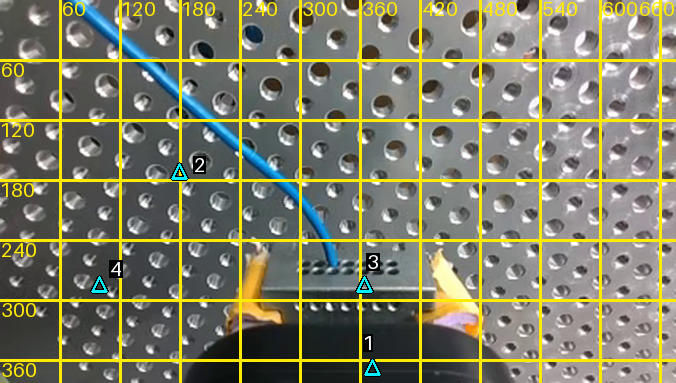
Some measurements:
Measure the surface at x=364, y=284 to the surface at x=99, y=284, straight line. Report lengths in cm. 17.4 centimetres
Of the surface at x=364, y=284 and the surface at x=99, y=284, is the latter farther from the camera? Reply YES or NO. YES
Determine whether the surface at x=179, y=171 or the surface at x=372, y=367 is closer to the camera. the surface at x=372, y=367
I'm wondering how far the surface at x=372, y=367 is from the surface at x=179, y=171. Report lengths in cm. 15.6 centimetres
